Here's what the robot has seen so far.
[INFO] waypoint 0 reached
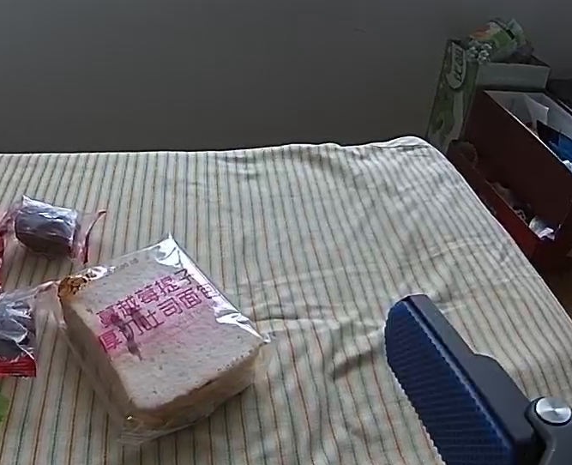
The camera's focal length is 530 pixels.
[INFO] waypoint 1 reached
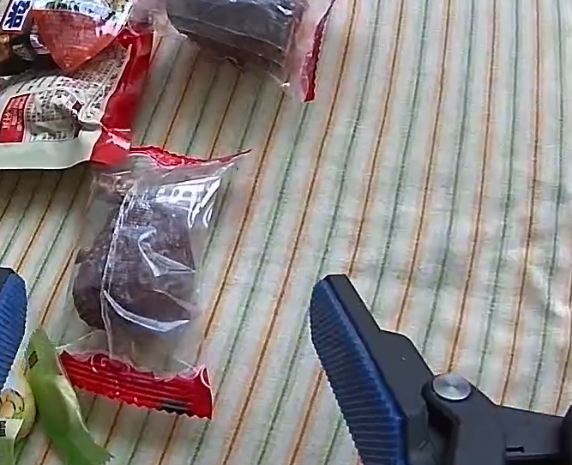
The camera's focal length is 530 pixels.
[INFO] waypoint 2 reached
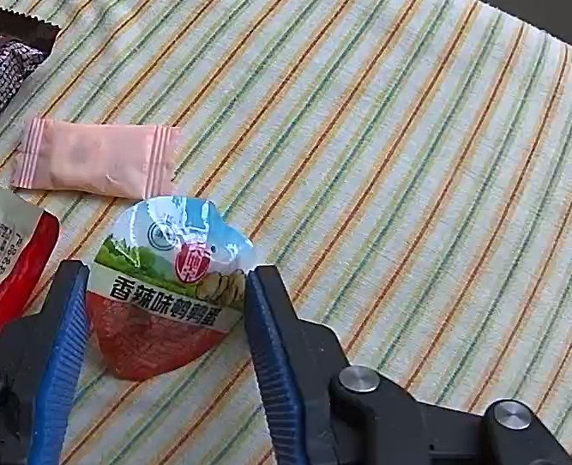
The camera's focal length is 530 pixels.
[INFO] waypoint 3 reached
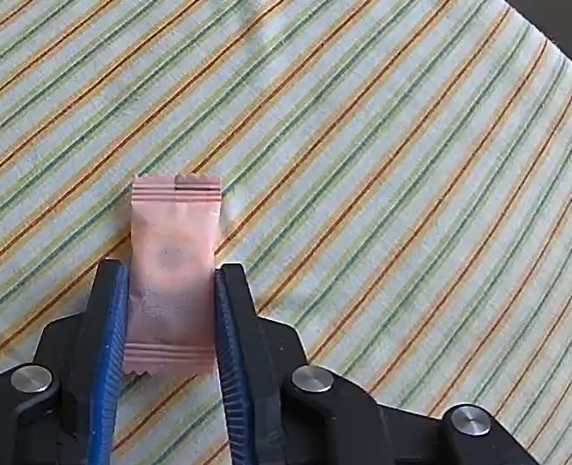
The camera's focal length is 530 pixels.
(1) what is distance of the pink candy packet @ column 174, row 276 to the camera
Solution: As far as I can tell, the pink candy packet @ column 174, row 276 is 0.122 meters from the camera.
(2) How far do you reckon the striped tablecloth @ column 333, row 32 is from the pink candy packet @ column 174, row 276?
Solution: The straight-line distance between the striped tablecloth @ column 333, row 32 and the pink candy packet @ column 174, row 276 is 0.088 meters.
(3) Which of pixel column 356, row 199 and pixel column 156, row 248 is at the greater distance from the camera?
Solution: Comparing pixel column 156, row 248 and pixel column 356, row 199, the more distant object is pixel column 356, row 199.
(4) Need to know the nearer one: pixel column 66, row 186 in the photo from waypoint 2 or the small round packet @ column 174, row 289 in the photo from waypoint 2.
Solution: In the depth comparison of pixel column 66, row 186 in the photo from waypoint 2 and the small round packet @ column 174, row 289 in the photo from waypoint 2, the closer one is the small round packet @ column 174, row 289 in the photo from waypoint 2.
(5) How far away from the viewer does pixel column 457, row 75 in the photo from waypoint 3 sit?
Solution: The camera is separated from pixel column 457, row 75 in the photo from waypoint 3 by 0.161 meters.
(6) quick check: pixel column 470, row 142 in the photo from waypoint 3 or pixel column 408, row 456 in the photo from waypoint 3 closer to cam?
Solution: Of pixel column 408, row 456 in the photo from waypoint 3 and pixel column 470, row 142 in the photo from waypoint 3, the one nearer the lens is pixel column 408, row 456 in the photo from waypoint 3.
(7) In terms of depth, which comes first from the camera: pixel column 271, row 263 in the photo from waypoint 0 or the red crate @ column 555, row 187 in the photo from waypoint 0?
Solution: Comparing pixel column 271, row 263 in the photo from waypoint 0 with the red crate @ column 555, row 187 in the photo from waypoint 0, the nearer to the camera is pixel column 271, row 263 in the photo from waypoint 0.
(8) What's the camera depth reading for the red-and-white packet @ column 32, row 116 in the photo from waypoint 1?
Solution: The red-and-white packet @ column 32, row 116 in the photo from waypoint 1 sits 0.174 meters from the camera.
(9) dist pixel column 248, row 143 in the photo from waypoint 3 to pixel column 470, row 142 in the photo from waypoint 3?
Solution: Between pixel column 248, row 143 in the photo from waypoint 3 and pixel column 470, row 142 in the photo from waypoint 3, the distance is 0.070 meters.
